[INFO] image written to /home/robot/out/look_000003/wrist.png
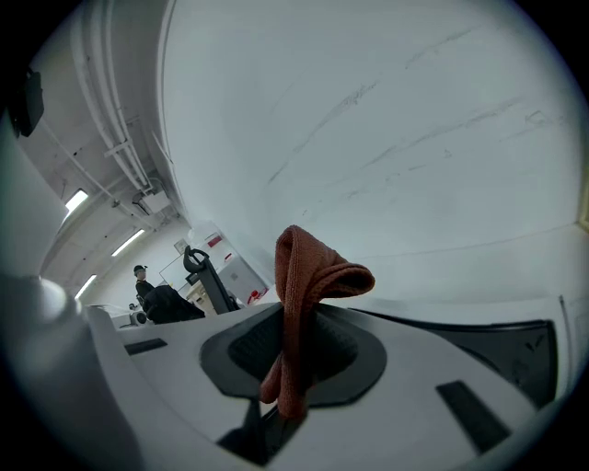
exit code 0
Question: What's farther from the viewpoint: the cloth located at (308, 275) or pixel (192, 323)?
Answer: the cloth located at (308, 275)

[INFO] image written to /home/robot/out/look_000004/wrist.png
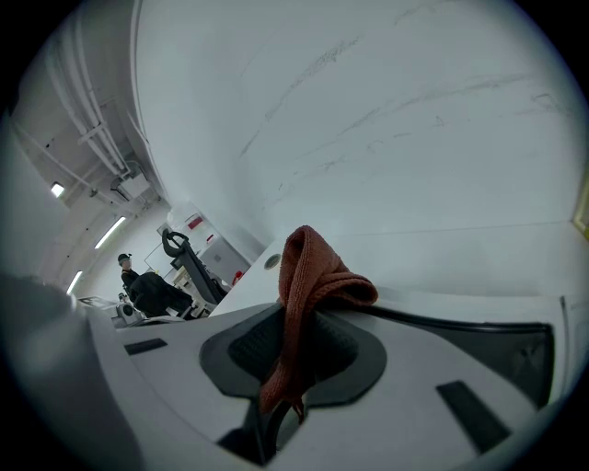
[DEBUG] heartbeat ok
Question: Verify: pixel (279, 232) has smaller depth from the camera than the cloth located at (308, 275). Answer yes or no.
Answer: no

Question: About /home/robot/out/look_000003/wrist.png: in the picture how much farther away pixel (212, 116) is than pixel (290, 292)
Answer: 27.0 cm

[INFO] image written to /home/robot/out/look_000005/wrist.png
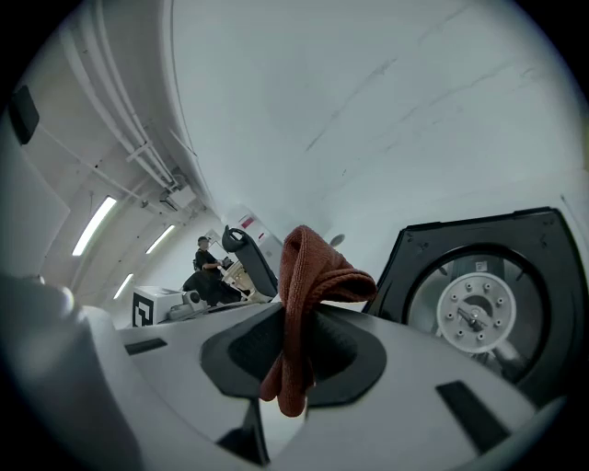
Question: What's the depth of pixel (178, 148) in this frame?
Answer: 174.1 cm

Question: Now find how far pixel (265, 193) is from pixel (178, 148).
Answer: 238.5 cm

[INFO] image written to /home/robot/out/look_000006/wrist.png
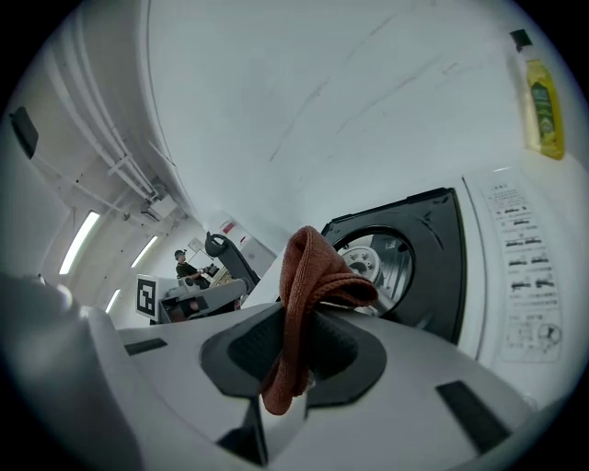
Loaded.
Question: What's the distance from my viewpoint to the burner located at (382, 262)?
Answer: 13.2 cm

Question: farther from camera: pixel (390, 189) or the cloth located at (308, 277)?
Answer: pixel (390, 189)

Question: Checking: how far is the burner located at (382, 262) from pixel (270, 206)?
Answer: 72.0 cm

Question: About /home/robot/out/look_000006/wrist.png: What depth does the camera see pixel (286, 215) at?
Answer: 76.2 cm

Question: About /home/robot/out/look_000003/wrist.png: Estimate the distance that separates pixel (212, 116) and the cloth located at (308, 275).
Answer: 61.0 cm

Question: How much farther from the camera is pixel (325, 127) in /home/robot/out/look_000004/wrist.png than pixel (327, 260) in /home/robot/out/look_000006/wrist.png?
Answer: 8.5 cm

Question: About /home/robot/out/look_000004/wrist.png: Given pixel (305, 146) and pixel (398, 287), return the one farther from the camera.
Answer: pixel (305, 146)

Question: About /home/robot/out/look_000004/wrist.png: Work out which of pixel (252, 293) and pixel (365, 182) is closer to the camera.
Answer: pixel (365, 182)

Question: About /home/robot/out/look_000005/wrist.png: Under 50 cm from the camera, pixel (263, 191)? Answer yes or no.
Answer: no

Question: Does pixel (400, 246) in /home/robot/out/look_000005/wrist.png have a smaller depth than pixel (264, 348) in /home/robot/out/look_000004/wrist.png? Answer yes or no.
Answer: no

